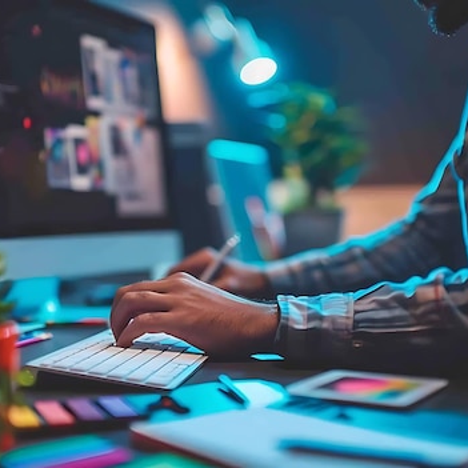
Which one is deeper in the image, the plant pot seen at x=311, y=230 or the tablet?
the plant pot
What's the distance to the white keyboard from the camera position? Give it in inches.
roughly 37.9 in
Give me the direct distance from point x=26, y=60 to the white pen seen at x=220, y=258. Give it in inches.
roughly 15.6 in
